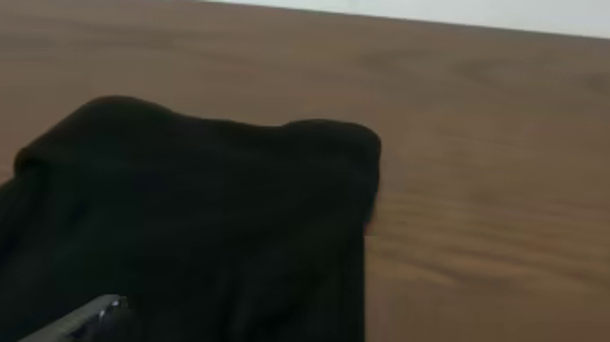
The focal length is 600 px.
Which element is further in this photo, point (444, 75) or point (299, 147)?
point (444, 75)

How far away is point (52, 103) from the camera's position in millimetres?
461

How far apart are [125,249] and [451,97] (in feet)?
0.944

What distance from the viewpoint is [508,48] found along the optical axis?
0.542 metres

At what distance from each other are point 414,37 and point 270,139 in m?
0.256

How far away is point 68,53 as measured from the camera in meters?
0.521

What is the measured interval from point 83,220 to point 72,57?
0.270 meters

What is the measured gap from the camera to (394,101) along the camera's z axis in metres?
0.464

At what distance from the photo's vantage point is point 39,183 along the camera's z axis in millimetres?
313

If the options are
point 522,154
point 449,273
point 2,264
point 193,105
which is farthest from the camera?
point 193,105

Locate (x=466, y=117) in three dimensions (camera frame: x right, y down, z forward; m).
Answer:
(0.124, -0.040, 0.444)

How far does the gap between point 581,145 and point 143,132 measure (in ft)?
0.979

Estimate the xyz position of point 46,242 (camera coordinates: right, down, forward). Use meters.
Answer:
(-0.108, 0.030, 0.282)

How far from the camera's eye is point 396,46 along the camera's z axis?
54.2cm

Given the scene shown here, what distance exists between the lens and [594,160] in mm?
399

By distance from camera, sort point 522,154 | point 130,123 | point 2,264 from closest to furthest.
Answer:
point 2,264 < point 130,123 < point 522,154

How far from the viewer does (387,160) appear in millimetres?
402

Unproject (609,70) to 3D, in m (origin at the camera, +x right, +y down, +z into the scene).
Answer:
(0.282, -0.092, 0.510)

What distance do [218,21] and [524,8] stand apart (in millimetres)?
301

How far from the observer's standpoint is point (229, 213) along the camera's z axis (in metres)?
0.305

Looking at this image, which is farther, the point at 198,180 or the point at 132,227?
the point at 198,180

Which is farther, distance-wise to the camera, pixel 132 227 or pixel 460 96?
pixel 460 96

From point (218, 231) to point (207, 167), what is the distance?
5.0cm
